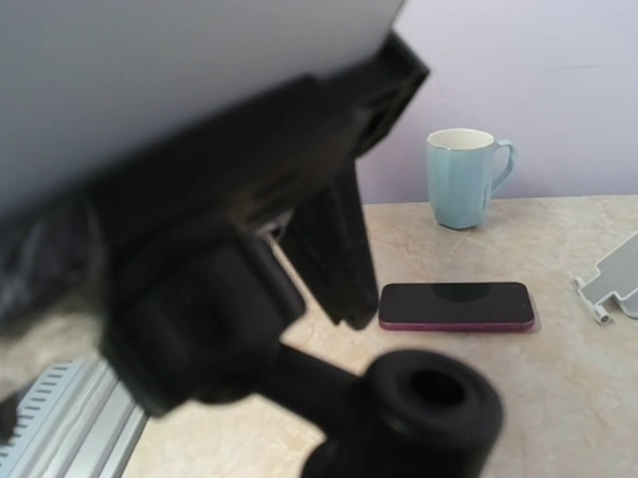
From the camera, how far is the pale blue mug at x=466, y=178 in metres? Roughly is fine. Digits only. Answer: 0.58
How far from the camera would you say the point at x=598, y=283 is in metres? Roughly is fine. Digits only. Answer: 0.46
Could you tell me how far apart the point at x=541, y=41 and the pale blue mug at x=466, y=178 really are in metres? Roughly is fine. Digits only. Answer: 0.24
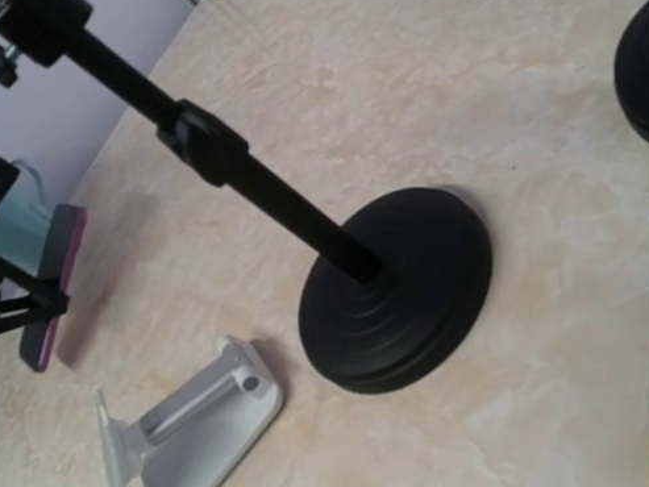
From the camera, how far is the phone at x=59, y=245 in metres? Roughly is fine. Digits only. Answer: 0.57
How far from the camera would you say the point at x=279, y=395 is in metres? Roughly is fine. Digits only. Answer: 0.35
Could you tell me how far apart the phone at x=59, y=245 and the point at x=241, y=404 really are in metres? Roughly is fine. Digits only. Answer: 0.28
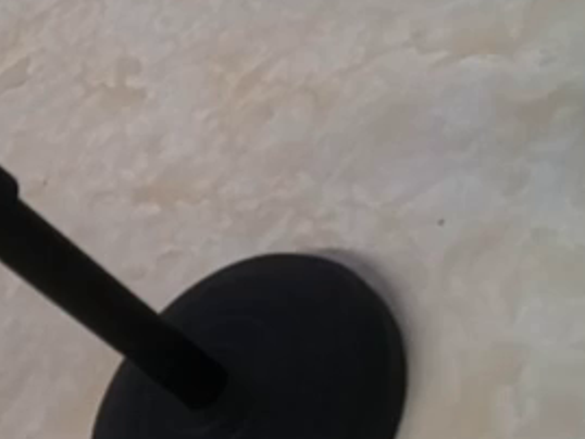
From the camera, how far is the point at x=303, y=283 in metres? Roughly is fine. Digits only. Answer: 0.34
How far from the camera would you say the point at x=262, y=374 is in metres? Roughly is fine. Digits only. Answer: 0.32
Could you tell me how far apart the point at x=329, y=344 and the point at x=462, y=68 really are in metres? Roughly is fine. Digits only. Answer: 0.12
